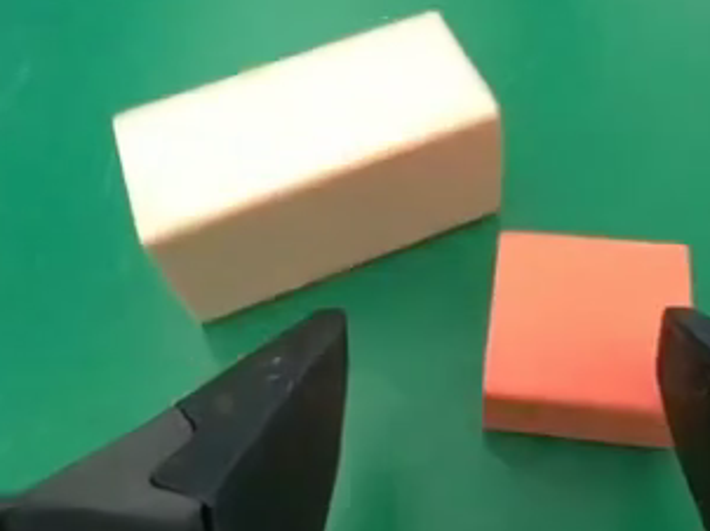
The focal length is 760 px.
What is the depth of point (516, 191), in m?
0.15
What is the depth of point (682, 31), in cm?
17.5
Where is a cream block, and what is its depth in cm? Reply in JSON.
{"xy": [309, 158], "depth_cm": 12.1}
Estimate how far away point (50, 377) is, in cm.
13.4
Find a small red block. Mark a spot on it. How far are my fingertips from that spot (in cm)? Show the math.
Where the fingertips would meet: at (502, 356), depth ≈ 11.0 cm
Small red block: at (588, 339), depth ≈ 11.3 cm
Ahead = object depth - fingertip depth = 11.3 - 11.0 = 0.3 cm
Right of the fingertips ≈ 1.3 cm
Down from the fingertips ≈ -0.2 cm
Distance = √(ahead² + right² + down²) = √(0.3² + 1.3² + (-0.2)²) = 1.3 cm
